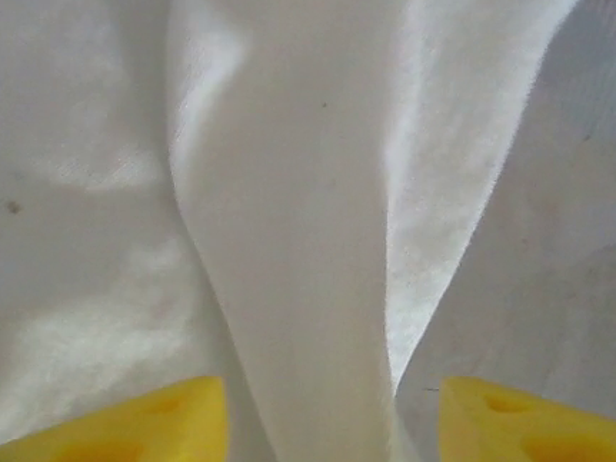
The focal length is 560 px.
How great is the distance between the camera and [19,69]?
0.11m

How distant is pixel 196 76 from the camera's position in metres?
0.13

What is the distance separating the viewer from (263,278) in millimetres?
123

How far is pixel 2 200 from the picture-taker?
0.334 feet

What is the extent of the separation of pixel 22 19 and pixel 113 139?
3.0cm

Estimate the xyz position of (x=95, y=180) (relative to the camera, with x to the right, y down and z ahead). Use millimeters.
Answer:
(-43, -10, 113)

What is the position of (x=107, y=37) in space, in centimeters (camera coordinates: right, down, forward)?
(-4.4, -4.3, 12.3)

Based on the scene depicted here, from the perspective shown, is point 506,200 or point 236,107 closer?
point 236,107

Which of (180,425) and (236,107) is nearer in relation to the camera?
(180,425)

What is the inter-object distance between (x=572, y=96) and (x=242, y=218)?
20.6 centimetres

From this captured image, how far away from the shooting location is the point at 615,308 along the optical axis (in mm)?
230

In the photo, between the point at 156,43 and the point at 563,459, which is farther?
the point at 156,43

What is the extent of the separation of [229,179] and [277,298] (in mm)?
29

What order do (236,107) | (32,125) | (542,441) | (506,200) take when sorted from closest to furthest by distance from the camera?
(542,441), (32,125), (236,107), (506,200)

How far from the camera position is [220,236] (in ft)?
0.41

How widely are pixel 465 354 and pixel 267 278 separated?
0.07 m

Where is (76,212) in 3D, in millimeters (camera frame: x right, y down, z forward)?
(-45, -4, 109)

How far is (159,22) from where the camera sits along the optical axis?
132 millimetres

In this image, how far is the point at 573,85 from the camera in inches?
10.50

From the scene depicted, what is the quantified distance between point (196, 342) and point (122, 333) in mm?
15

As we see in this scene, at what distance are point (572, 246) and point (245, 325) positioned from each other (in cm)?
15.8

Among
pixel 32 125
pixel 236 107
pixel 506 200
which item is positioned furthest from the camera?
pixel 506 200

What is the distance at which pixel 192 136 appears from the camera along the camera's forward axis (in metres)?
0.13
